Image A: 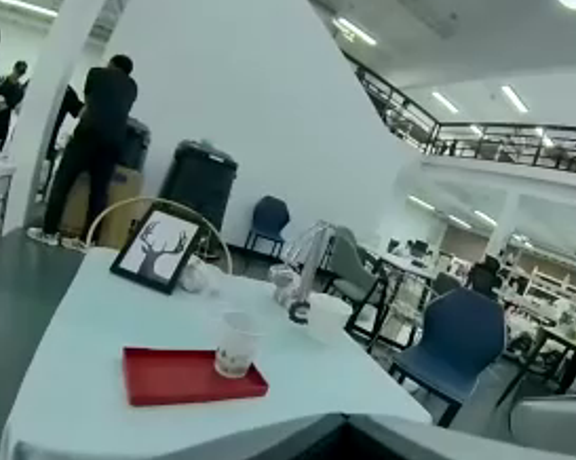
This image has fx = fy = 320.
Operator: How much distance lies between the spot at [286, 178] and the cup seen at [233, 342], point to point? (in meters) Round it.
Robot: 3.4
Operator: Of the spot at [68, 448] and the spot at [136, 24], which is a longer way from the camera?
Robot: spot at [136, 24]
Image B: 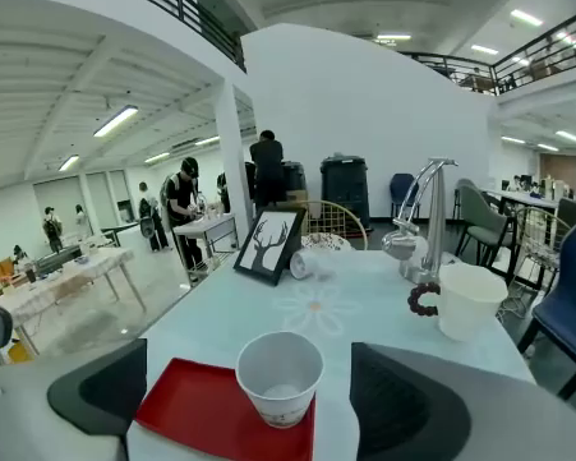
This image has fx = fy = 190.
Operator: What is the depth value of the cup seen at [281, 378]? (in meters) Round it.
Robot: 0.2
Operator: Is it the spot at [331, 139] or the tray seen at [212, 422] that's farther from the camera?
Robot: spot at [331, 139]
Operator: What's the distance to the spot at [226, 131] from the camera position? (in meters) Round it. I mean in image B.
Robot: 2.4
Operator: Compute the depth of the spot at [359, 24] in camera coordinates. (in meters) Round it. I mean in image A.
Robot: 5.0
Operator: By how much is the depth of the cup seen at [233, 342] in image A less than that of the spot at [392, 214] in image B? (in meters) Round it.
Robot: 2.5
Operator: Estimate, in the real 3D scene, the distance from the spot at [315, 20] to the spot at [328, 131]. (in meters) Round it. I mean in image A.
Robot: 1.4
